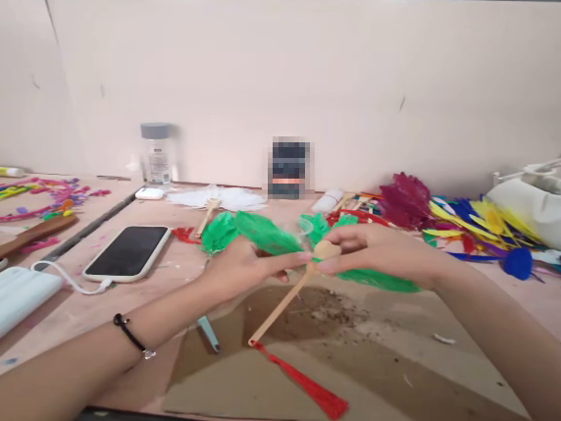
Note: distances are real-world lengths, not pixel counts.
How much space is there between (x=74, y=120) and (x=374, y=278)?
0.749 metres

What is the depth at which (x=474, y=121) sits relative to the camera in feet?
2.166

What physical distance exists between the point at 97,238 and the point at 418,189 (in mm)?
636

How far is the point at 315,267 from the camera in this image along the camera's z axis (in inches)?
13.75

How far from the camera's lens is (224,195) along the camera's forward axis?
26.63 inches

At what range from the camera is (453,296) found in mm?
290

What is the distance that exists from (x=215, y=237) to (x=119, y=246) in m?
0.147

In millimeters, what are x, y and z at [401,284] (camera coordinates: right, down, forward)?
(124, 100, 347)

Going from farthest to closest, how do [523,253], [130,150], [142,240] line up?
[130,150] > [523,253] > [142,240]

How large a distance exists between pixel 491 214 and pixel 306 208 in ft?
1.163

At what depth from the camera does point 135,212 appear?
595 millimetres

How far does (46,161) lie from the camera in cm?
74.6

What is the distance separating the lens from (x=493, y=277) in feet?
1.681

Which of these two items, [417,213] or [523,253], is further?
[417,213]

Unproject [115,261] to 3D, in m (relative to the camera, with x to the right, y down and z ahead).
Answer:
(-0.229, 0.094, 0.424)

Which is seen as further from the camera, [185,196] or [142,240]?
[185,196]

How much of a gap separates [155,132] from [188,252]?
1.162 ft

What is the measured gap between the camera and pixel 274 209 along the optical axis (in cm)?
65.1

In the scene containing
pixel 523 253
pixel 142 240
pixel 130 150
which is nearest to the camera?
pixel 142 240

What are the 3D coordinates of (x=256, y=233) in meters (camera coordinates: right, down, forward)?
(-0.027, 0.032, 0.338)

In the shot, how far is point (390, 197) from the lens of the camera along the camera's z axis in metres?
0.706

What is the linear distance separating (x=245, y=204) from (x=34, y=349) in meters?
0.433
